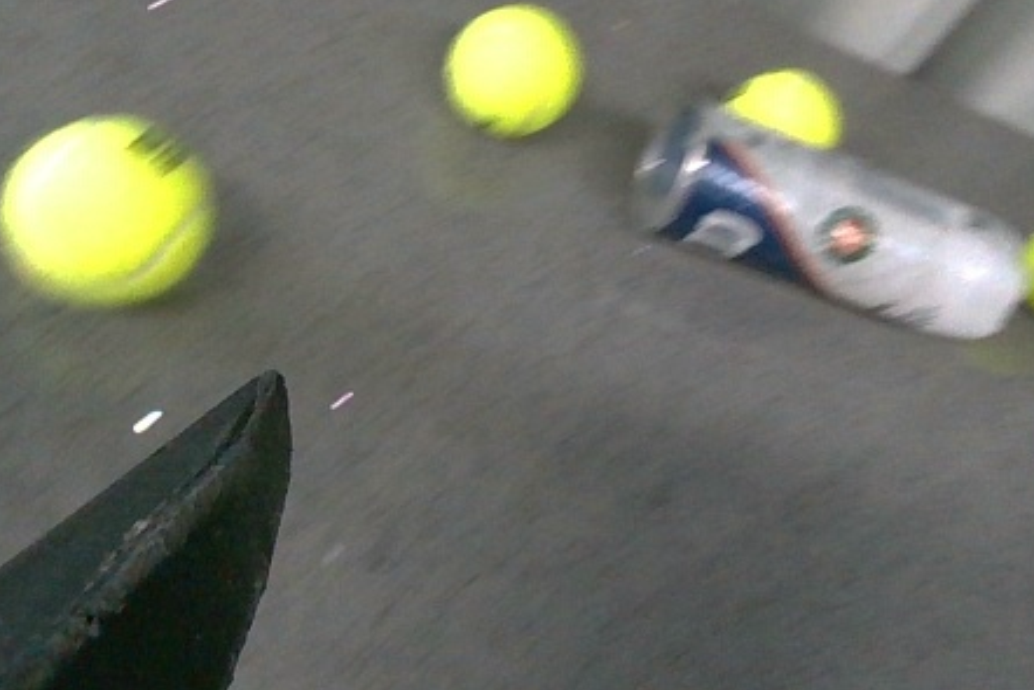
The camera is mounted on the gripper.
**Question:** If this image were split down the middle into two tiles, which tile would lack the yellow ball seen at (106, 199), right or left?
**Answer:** right

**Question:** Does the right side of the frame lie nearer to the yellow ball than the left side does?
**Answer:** no

